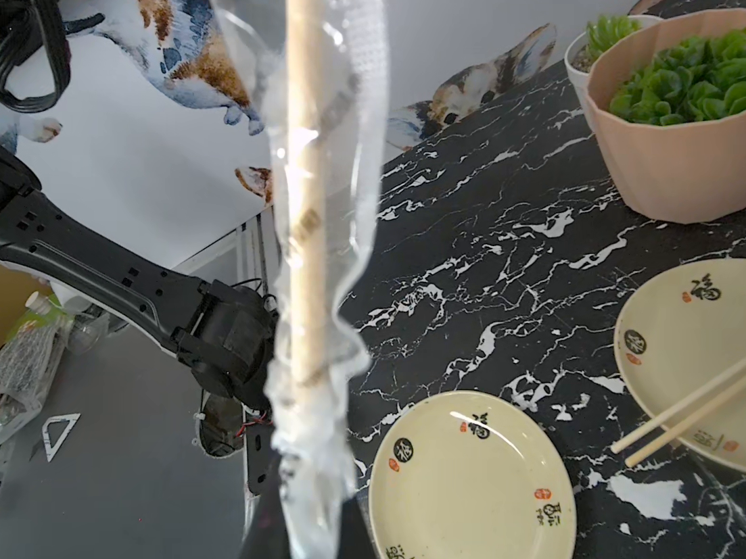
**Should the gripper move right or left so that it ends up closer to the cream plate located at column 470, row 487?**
right

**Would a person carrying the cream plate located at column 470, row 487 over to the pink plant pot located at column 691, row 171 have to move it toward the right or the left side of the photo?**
right

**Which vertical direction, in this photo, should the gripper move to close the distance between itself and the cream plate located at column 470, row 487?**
down

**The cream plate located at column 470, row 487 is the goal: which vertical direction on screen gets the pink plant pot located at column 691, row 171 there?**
down

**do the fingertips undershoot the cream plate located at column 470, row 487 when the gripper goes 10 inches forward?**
no

